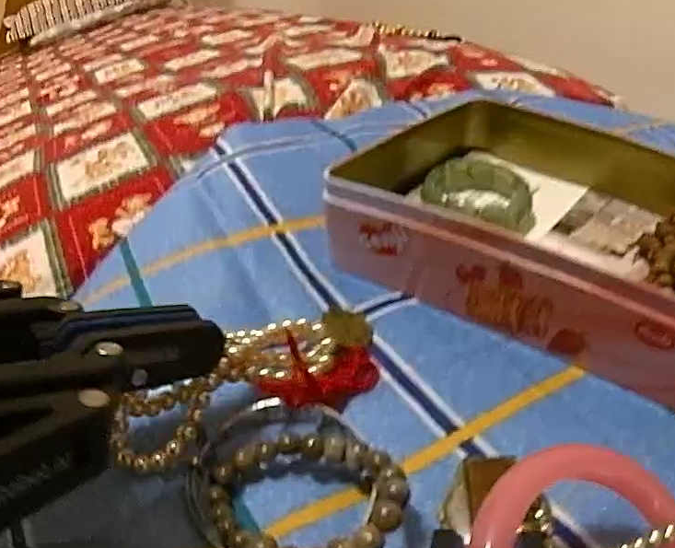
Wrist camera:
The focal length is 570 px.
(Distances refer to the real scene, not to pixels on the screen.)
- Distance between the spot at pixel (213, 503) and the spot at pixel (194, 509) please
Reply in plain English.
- Straight-line distance, the spot at pixel (213, 503) to the spot at pixel (194, 509): 0.7 cm.
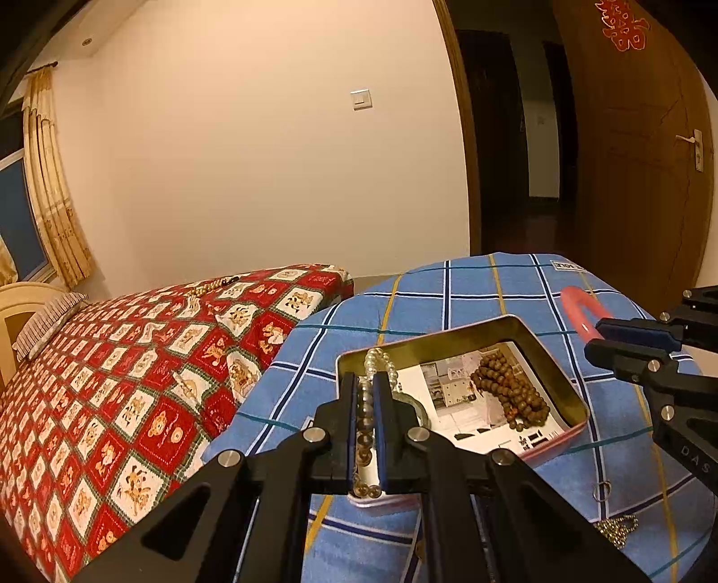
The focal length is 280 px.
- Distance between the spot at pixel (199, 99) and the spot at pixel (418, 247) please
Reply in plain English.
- Straight-line distance, the spot at pixel (199, 99) to the spot at pixel (418, 247): 152.1 cm.
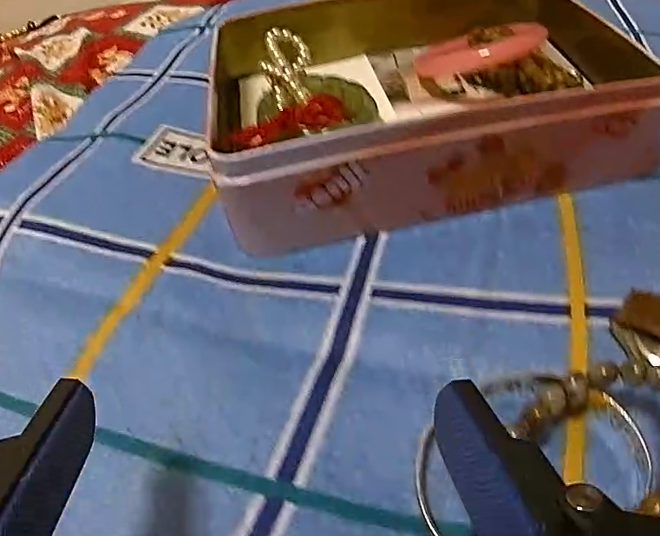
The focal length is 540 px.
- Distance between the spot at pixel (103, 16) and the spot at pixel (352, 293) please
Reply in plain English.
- Straight-line distance, the spot at pixel (103, 16) to the spot at pixel (352, 293): 48.8 cm.
